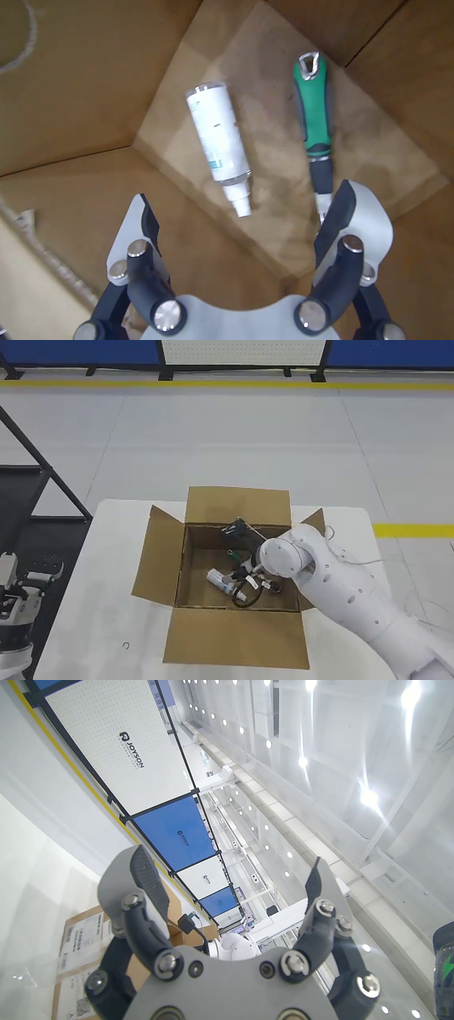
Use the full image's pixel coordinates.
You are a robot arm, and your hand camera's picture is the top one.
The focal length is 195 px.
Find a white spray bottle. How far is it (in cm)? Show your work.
Location: (217, 135)
Edges: (203, 84), (243, 217)
Size in pixels = √((243 - 203)² + (217 - 84)²) = 139 px
Real size ≈ 13.9 cm
Distance = focal length × real size / size in pixels = 195 × 13.9 / 139 = 19.5 cm
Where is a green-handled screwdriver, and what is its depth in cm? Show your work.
Location: (313, 111)
Edges: (304, 138), (332, 136)
Size in pixels = √((332 - 304)² + (138 - 136)²) = 28 px
Real size ≈ 2.5 cm
Distance = focal length × real size / size in pixels = 195 × 2.5 / 28 = 17.4 cm
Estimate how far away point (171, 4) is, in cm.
14.9
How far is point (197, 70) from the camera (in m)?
0.200
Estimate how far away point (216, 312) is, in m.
0.056
